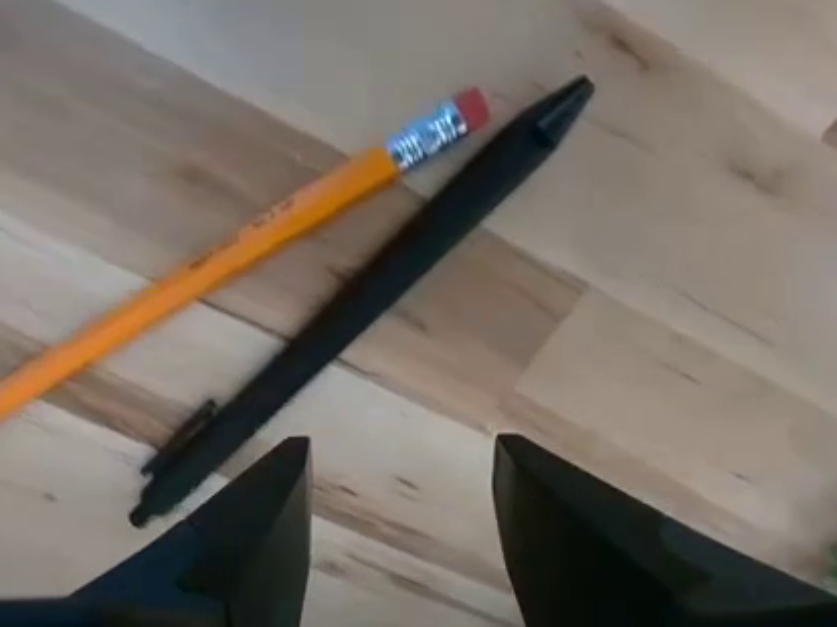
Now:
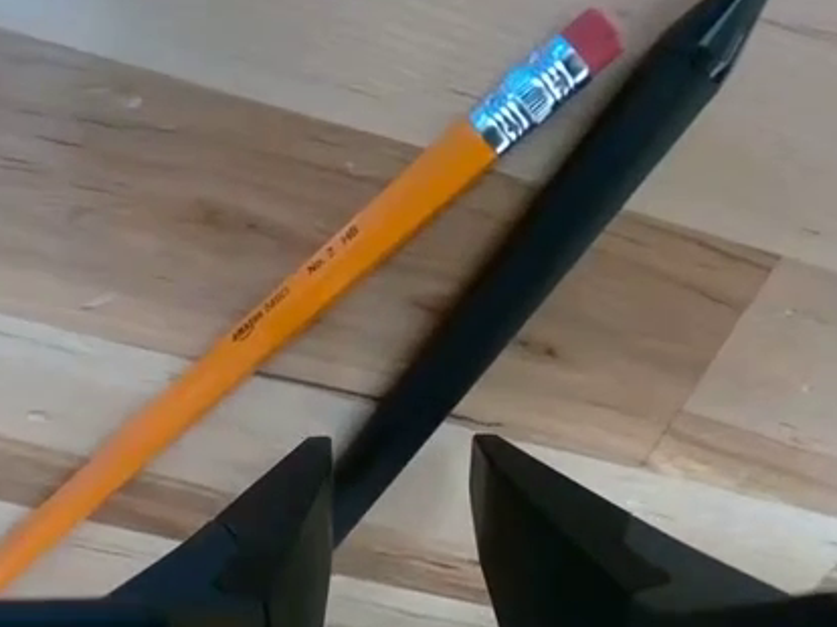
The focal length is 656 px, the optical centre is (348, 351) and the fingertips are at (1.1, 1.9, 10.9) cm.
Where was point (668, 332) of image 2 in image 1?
[505, 326]
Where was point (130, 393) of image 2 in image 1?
[96, 299]
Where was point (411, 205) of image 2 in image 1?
[335, 195]
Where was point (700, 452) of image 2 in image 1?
[524, 426]
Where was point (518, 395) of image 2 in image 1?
[394, 355]
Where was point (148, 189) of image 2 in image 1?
[147, 144]
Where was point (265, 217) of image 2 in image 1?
[229, 181]
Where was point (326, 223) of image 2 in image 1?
[272, 194]
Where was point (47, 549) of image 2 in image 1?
out of view
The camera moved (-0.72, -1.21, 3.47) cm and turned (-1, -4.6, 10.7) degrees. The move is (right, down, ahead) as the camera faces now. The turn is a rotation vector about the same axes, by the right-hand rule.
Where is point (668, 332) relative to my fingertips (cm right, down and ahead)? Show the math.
In image 1: (505, 326)
Lens distortion: small
Without the rotation = (505, 326) rotated by (1, 4.6, -10.7) degrees = (553, 280)
Parallax in x = 553 − 668 = -115 px
Pixels from centre = 553 − 348 = 205 px
Depth = (focal length × move right − pixels from centre × move ahead) / parallax = (656 × (-0.72) − 205 × 3.47) / (-115) = (-472.32 − 711.35) / (-115) = -1183.67 / (-115) = 10.3 cm
Right of the camera = (x − centre x) × depth / focal length = (668 − 348) × 10.3 / 656 = 5.0 cm
Down from the camera = (y − centre y) × depth / focal length = (332 − 351) × 10.3 / 656 = -0.3 cm
Offset = (right, down, depth) − fingertips = (5.0, -0.3, 10.3) − (1.1, 1.9, 10.9) = (3.9, -2.2, -0.6) cm
Between the fingers? no
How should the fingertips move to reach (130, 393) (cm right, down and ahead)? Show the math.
In image 1: (96, 299)
Lens distortion: small
Without the rotation = (96, 299) rotated by (1, 4.6, -10.7) degrees = (148, 331)
Parallax in y = 331 − 393 = -62 px
Pixels from centre = 331 − 351 = -20 px
Depth = (focal length × move down − pixels from centre × move ahead) / parallax = (656 × (-1.21) − (-20) × 3.47) / (-62) = (-793.76 − (-69.4)) / (-62) = -724.36 / (-62) = 11.7 cm
Right of the camera = (x − centre x) × depth / focal length = (130 − 348) × 11.7 / 656 = -3.9 cm
Down from the camera = (y − centre y) × depth / focal length = (393 − 351) × 11.7 / 656 = 0.7 cm
Offset = (right, down, depth) − fingertips = (-3.9, 0.7, 11.7) − (1.1, 1.9, 10.9) = (-5.0, -1.2, 0.8) cm
Between the fingers? maybe
